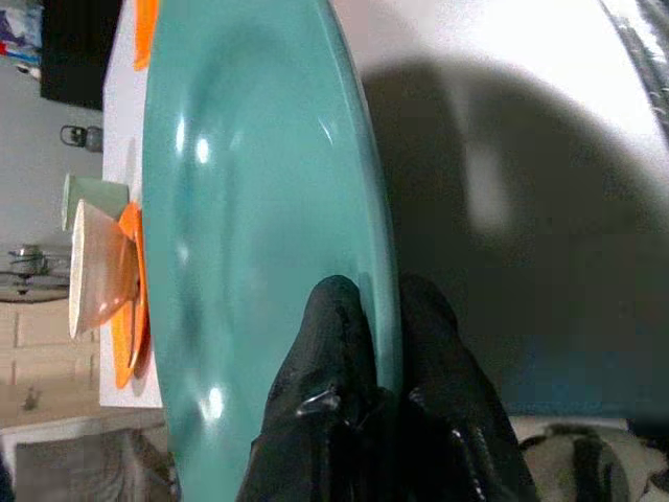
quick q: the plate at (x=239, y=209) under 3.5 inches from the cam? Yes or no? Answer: No.
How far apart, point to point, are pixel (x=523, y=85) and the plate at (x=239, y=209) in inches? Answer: Roughly 4.6 inches.
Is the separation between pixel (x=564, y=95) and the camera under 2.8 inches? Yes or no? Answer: No.
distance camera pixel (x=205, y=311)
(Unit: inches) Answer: Roughly 8.5 inches.
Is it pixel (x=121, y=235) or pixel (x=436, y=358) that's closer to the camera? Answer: Pixel (x=436, y=358).
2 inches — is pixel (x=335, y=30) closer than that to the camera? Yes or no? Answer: No.
